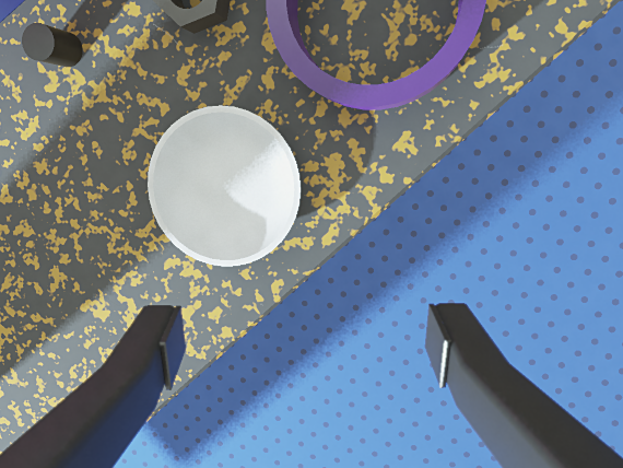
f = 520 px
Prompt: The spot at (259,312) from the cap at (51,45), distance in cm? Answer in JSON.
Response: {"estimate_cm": 17.1}

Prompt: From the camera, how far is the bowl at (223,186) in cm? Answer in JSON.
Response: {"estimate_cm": 27.1}

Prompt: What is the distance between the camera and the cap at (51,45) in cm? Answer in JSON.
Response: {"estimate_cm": 25.5}

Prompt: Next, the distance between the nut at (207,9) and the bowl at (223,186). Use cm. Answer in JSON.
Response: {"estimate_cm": 8.6}

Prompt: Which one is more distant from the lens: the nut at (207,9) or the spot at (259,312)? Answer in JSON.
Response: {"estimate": "spot at (259,312)"}

